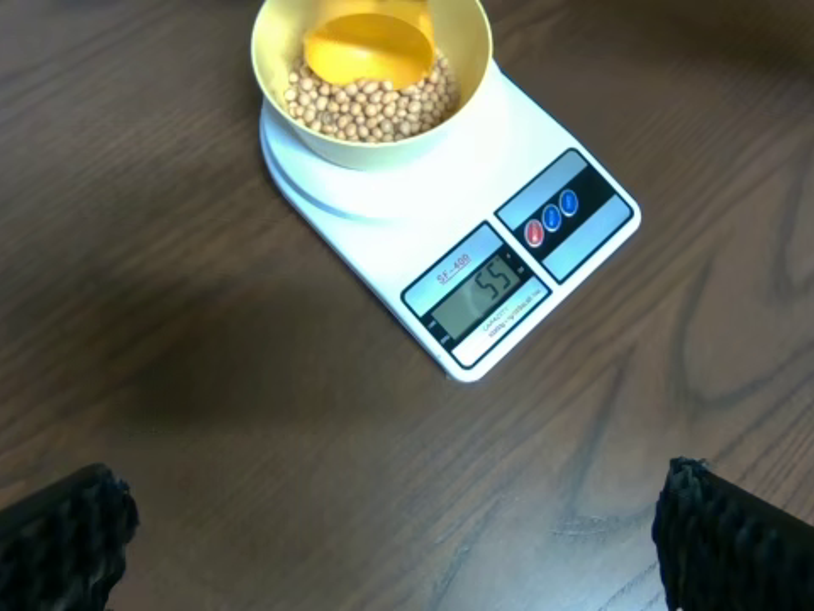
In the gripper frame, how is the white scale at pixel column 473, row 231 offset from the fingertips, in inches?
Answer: 1.7 to the right; 1.0 down; 8.8 forward
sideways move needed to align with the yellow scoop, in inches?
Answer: 0.6 to the left
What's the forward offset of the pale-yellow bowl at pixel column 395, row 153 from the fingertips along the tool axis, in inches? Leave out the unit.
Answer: 7.9
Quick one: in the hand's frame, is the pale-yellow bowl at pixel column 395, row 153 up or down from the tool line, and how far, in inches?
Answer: 0.8 up
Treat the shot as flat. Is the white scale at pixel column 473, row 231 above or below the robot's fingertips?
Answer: above
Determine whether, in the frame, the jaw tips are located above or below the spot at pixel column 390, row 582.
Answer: above
